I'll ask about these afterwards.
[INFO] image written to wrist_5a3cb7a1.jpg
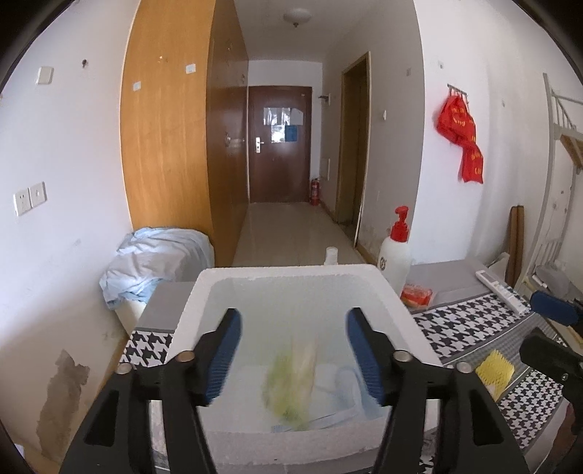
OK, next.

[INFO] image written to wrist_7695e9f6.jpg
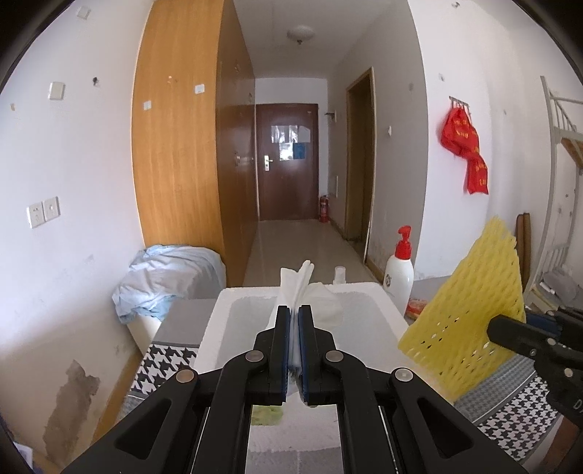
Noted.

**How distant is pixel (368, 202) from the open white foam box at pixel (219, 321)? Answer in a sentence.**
The open white foam box at pixel (219, 321) and pixel (368, 202) sit about 225 centimeters from each other.

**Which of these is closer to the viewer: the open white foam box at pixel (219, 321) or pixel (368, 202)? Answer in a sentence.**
The open white foam box at pixel (219, 321) and pixel (368, 202) differ in depth, and the closer of them is the open white foam box at pixel (219, 321).

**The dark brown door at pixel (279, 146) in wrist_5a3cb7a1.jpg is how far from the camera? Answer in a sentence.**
The dark brown door at pixel (279, 146) in wrist_5a3cb7a1.jpg is at a depth of 323 centimeters.

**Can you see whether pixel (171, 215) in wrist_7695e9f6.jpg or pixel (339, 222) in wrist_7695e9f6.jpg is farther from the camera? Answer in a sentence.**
When pixel (171, 215) in wrist_7695e9f6.jpg and pixel (339, 222) in wrist_7695e9f6.jpg are compared by camera distance, the farther is pixel (339, 222) in wrist_7695e9f6.jpg.

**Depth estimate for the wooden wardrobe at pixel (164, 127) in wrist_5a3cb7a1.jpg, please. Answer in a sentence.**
Looking through the camera, the wooden wardrobe at pixel (164, 127) in wrist_5a3cb7a1.jpg is about 93 centimeters away.

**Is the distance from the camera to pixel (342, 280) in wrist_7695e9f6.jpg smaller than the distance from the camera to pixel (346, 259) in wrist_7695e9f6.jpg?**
yes

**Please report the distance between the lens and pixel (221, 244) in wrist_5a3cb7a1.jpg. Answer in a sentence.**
The distance from the camera to pixel (221, 244) in wrist_5a3cb7a1.jpg comes out to 149 centimeters.

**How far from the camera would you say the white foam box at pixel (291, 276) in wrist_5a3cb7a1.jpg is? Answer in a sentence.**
The camera is separated from the white foam box at pixel (291, 276) in wrist_5a3cb7a1.jpg by 20 centimeters.

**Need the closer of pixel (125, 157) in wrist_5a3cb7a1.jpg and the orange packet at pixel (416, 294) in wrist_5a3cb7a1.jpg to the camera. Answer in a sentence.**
Comparing pixel (125, 157) in wrist_5a3cb7a1.jpg and the orange packet at pixel (416, 294) in wrist_5a3cb7a1.jpg, the smaller distance from the camera belongs to the orange packet at pixel (416, 294) in wrist_5a3cb7a1.jpg.

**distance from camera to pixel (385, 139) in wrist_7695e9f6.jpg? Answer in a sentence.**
Pixel (385, 139) in wrist_7695e9f6.jpg lies at roughly 153 centimeters from the camera.

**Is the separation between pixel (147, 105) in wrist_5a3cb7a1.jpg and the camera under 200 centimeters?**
yes

